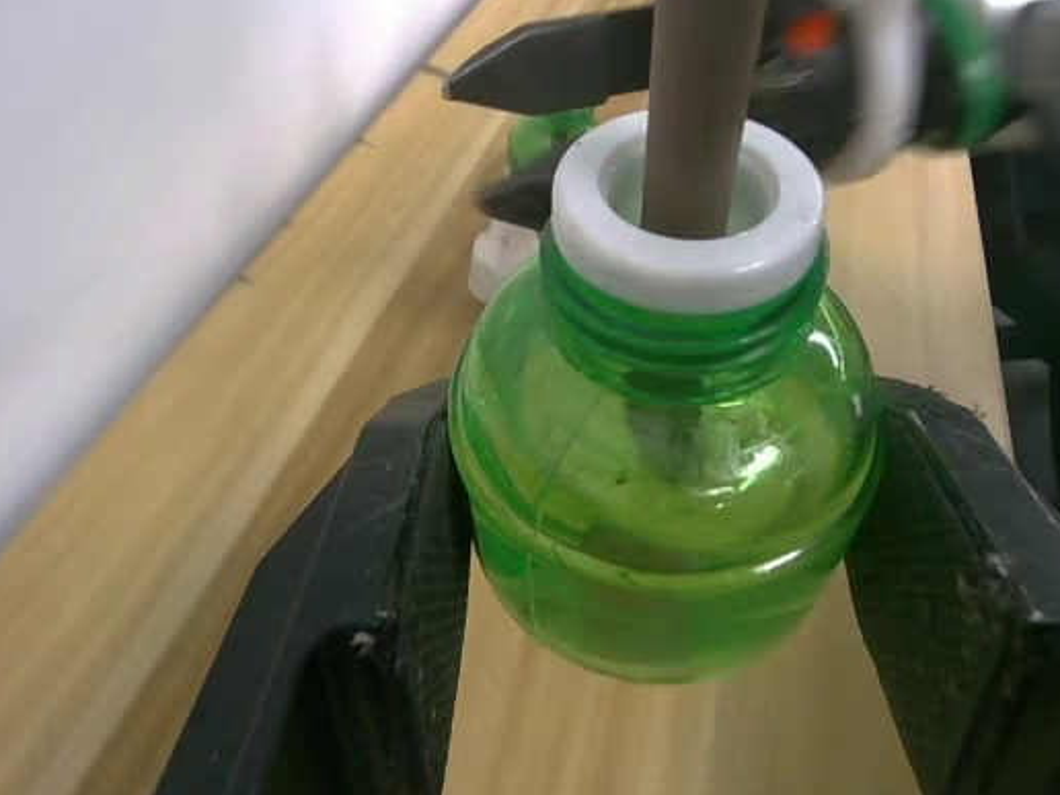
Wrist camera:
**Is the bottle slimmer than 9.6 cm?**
Yes.

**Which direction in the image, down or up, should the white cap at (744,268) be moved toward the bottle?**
Down.

